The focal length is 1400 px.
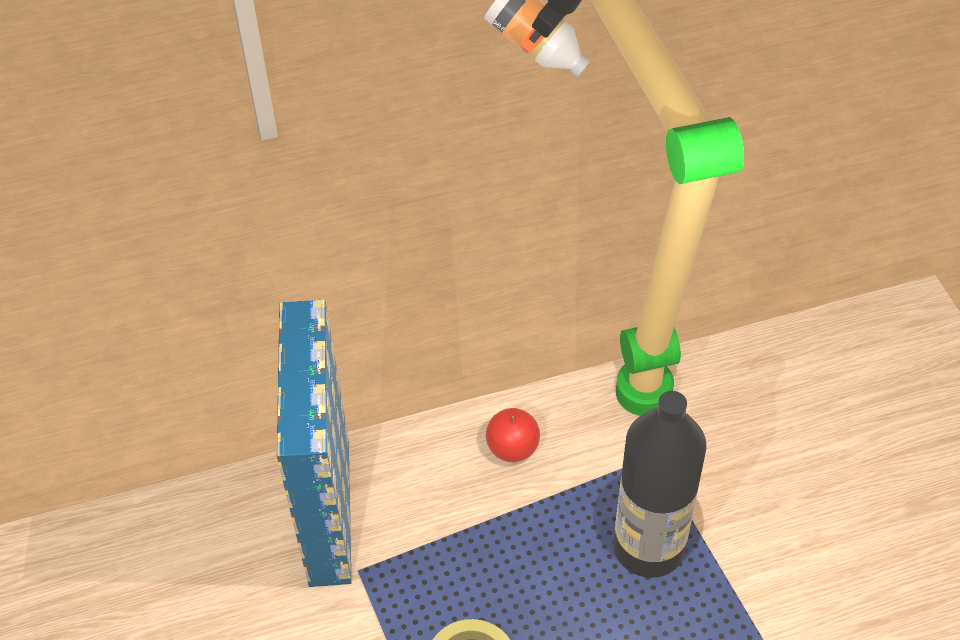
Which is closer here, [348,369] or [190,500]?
[190,500]

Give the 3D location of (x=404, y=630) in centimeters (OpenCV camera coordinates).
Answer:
(-8.9, 36.6, 165.7)

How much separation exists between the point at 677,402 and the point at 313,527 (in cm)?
43.5

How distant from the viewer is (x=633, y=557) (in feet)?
5.474

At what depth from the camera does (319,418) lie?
148.7 centimetres

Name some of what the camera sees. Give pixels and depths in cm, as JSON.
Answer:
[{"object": "box", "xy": [314, 442], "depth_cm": 146.9}]

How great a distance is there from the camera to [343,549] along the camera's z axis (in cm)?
162.8

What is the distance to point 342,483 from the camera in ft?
5.441

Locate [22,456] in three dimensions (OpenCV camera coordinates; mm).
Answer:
(-920, 275, 2826)

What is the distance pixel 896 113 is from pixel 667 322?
193.8 cm

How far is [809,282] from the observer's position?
3067 mm

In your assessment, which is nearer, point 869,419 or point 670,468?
point 670,468

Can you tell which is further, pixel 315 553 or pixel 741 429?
pixel 741 429

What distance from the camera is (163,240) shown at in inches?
124.83

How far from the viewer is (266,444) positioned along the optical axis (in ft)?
9.298

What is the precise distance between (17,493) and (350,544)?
4.248ft

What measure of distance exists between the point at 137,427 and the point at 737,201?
142.2 centimetres

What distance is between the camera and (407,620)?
1.665 meters
